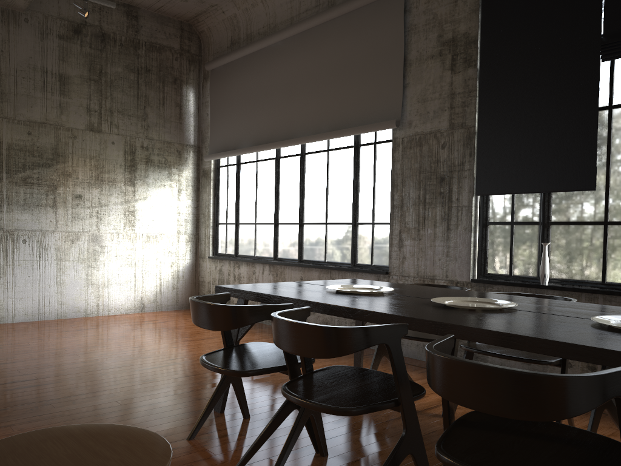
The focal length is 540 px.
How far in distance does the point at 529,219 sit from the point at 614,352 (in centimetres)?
351

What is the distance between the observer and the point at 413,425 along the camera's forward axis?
2748 mm

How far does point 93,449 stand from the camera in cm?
111

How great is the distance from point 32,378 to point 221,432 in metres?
2.37

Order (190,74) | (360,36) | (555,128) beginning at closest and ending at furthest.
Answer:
(555,128) → (360,36) → (190,74)

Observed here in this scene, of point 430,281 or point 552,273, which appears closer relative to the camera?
point 552,273

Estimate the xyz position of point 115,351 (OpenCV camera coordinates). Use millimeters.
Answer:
(-2298, 1193, 6335)

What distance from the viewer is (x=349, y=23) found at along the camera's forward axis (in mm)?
7073

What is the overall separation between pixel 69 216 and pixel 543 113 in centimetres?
702

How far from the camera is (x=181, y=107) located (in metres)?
9.80

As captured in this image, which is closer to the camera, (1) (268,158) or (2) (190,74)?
(1) (268,158)

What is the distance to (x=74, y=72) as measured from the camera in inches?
337

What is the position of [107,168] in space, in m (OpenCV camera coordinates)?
(-3.39, -1.36, 8.95)

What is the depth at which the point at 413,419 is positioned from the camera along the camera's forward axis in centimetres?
275

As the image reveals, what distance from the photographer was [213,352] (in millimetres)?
3776

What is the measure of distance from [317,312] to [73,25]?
7507 mm

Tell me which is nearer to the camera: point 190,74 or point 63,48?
point 63,48

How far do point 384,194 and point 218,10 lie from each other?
16.0 feet

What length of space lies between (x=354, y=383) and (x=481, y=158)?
3.53m

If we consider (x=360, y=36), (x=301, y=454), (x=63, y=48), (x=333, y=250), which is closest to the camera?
(x=301, y=454)

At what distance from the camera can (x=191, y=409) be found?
14.1ft

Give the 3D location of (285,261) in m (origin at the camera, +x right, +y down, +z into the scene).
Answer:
(-0.38, 0.17, 8.26)

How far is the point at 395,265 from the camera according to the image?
21.5 feet
